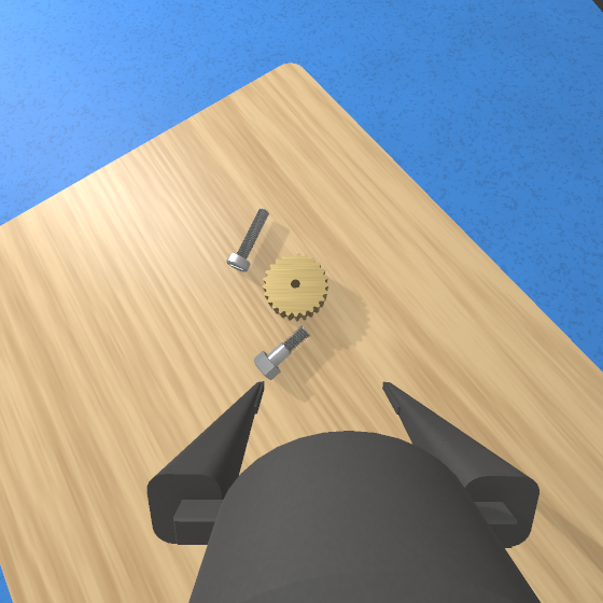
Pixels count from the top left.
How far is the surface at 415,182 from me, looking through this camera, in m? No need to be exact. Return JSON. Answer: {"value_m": 0.24}
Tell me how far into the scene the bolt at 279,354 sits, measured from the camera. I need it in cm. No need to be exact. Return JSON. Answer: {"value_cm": 19}
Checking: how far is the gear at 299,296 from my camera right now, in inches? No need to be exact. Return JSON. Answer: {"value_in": 8}
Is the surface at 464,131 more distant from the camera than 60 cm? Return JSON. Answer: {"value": false}
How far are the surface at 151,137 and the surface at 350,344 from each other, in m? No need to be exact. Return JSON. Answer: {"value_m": 0.29}
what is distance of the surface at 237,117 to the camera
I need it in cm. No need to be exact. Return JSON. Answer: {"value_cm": 27}
